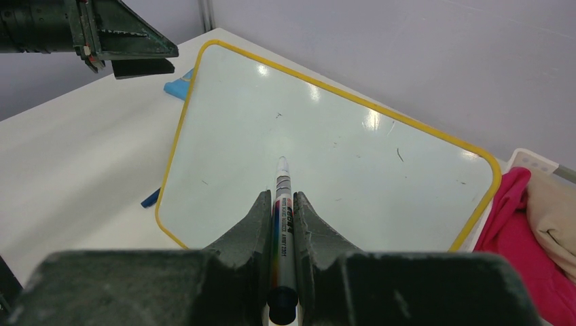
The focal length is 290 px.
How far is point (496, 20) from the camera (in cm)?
48.8
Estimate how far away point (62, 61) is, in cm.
65.9
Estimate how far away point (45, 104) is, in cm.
62.3
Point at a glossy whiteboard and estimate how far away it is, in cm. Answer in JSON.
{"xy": [397, 183], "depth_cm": 27.0}
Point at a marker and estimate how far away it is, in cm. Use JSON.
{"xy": [282, 295], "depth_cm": 8.6}
